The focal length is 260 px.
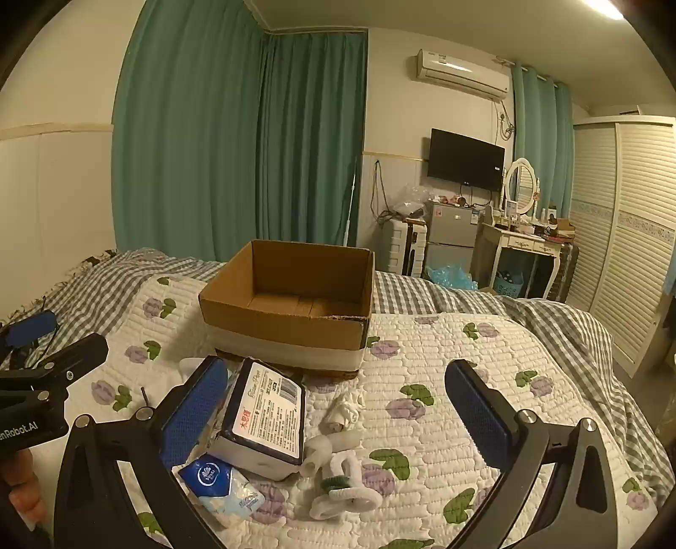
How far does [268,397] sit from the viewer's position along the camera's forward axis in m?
0.24

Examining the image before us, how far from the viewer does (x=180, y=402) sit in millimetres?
66

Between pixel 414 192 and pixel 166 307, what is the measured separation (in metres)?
2.00

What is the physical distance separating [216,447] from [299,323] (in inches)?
6.43

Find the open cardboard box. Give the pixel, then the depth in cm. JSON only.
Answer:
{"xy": [292, 325], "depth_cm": 29.3}

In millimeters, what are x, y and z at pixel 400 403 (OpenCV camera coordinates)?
(81, 153, 301)

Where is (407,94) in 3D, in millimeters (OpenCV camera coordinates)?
(604, -1640, 1761)

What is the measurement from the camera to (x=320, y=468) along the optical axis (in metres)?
0.21

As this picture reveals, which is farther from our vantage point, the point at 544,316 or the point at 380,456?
the point at 544,316

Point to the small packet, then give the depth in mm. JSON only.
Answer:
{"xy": [224, 486], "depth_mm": 165}

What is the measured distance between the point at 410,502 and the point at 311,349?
0.698 ft

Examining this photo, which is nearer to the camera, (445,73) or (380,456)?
(380,456)

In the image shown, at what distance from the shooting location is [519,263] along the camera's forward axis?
6.687 ft

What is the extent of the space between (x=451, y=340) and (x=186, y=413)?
0.41 metres

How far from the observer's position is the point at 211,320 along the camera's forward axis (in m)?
0.31

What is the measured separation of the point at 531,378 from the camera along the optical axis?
29.6 centimetres

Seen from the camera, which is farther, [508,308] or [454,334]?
[508,308]

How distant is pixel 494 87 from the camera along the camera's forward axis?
4.844ft

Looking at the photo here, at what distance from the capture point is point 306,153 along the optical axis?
81.14 inches
